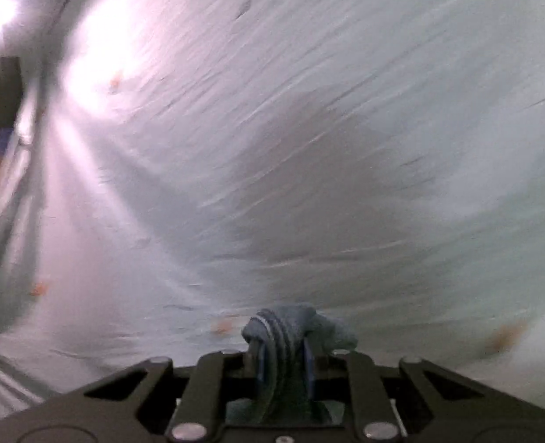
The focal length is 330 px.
<question>Range to the spot at x=504, y=96? Answer in a sentence.</question>
<answer>Looking through the camera, the spot at x=504, y=96 is about 227 mm away.</answer>
<question>How much further away from here is the spot at x=394, y=355 than the spot at x=445, y=157? Answer in a sentence.</question>
<answer>From the camera, the spot at x=394, y=355 is more distant than the spot at x=445, y=157 by 107 mm.</answer>
<question>I'm wondering how far the spot at x=504, y=96 is from the spot at x=200, y=233. Answer in a sentence.</question>
<answer>The real-world distance between the spot at x=200, y=233 and the spot at x=504, y=96 is approximately 448 mm.</answer>
<question>Where along the depth axis is the spot at x=200, y=233, counting from the camera? Answer in a sentence.</question>
<answer>The distance between the lens and the spot at x=200, y=233 is 508 mm.</answer>
